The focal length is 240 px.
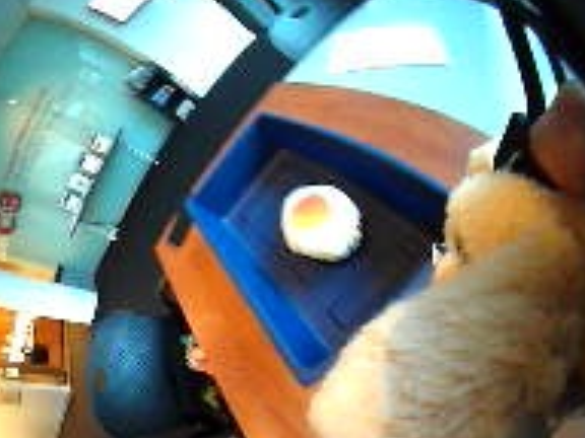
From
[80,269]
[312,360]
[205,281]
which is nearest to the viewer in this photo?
[312,360]

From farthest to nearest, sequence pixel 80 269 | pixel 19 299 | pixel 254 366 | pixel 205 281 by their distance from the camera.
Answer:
pixel 80 269
pixel 19 299
pixel 205 281
pixel 254 366

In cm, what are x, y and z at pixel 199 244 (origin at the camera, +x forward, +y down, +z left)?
(49.4, 5.2, 20.7)

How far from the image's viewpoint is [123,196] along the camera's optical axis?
2.421 meters

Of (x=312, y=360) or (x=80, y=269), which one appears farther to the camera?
(x=80, y=269)

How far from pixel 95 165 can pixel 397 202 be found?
2.894 metres

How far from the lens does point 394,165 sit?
249 mm

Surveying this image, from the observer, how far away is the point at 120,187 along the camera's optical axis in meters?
2.362

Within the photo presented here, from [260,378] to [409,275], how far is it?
25.5cm

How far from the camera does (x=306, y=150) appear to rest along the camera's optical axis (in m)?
0.410

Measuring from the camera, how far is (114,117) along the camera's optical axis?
204.3 cm

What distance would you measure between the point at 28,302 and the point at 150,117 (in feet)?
8.156

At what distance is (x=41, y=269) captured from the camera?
188.2 centimetres

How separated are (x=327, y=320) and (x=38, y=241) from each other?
352.0cm

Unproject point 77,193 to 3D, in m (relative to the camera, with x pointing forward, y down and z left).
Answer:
(1.987, -0.511, 2.369)

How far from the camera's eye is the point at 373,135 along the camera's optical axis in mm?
399

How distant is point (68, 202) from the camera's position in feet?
6.294

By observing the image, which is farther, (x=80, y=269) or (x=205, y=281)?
(x=80, y=269)

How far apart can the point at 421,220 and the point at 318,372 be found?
0.698 ft

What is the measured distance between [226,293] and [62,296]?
2.705 m

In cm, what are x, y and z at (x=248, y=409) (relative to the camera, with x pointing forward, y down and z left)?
(26.8, 28.4, 5.2)

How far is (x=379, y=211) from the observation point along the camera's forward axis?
1.092ft

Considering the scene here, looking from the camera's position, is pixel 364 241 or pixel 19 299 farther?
pixel 19 299
